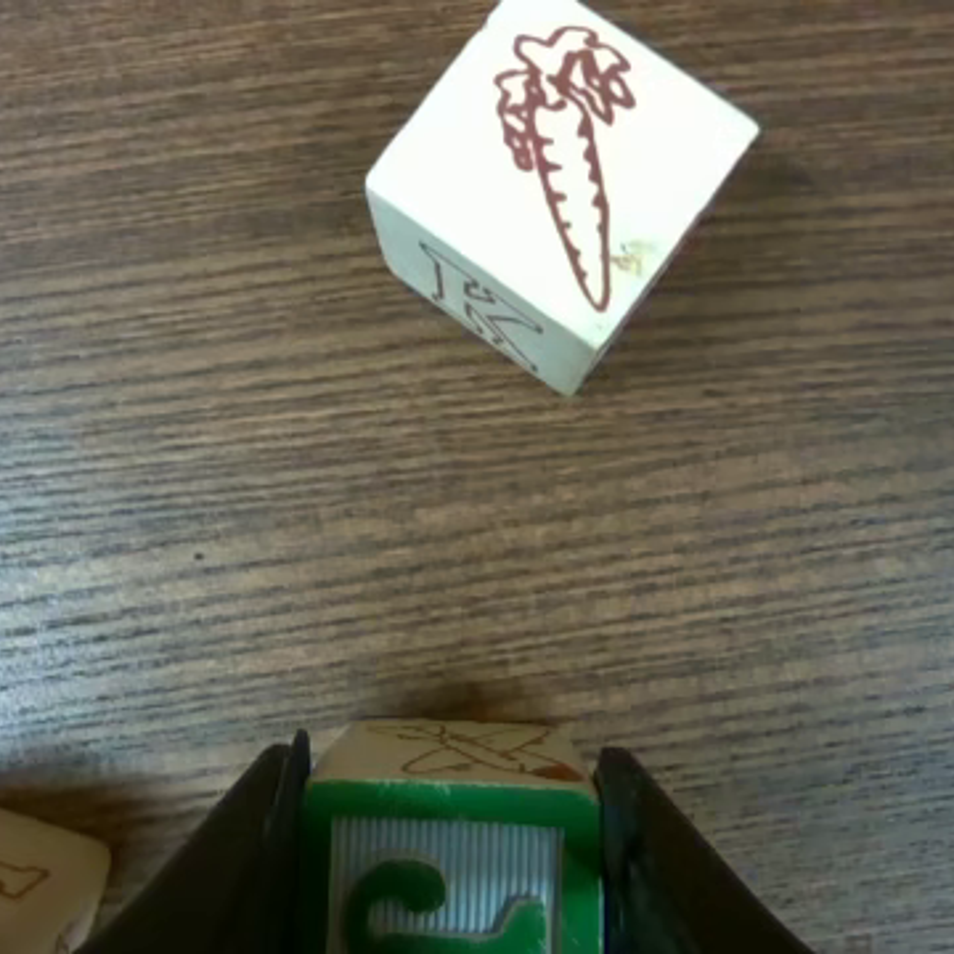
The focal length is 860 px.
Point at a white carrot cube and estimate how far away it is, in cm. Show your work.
Position in the image: (560, 186)
Opposite edges: (427, 93), (666, 264)
Apparent size = √((666 − 427)² + (264 − 93)²) = 294 px
Real size ≈ 3.2 cm
Depth = focal length × real size / apparent size = 860 × 3.2 / 294 = 9.4 cm
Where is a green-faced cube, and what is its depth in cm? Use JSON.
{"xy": [449, 883], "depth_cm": 7.9}
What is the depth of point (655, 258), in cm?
9.0
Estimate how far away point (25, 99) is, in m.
0.125
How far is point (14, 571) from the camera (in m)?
0.118
